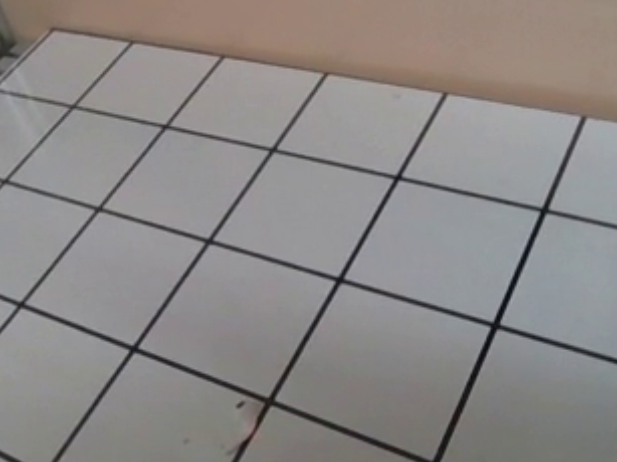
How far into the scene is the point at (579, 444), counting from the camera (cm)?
43.4
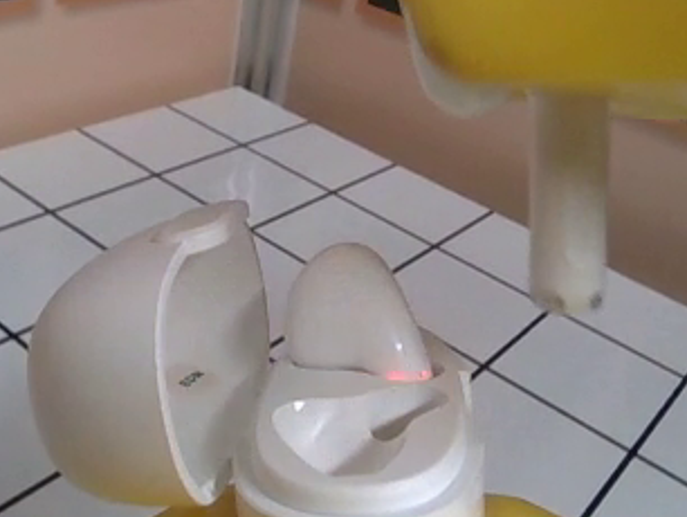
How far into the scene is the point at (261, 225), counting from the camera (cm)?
65.7
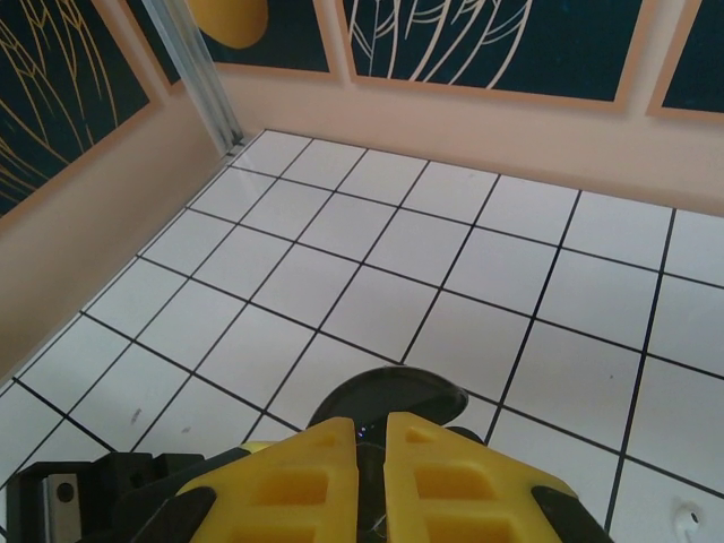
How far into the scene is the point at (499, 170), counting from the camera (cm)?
59.0
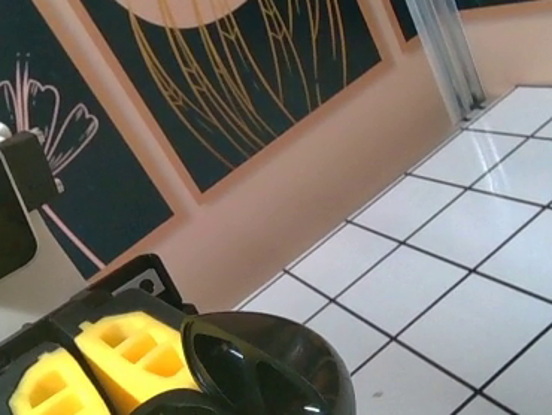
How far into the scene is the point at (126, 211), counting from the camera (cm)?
68.8
